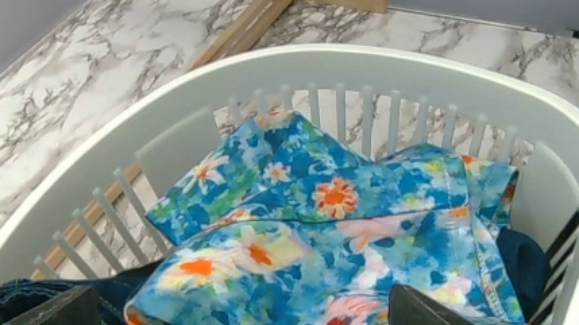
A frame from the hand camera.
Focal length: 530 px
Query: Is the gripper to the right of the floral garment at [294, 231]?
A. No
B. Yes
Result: A.
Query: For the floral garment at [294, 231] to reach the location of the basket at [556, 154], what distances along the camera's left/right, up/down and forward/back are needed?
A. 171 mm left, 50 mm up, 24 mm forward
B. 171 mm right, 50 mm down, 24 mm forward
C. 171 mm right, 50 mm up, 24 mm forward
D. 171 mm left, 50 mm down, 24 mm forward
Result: C.
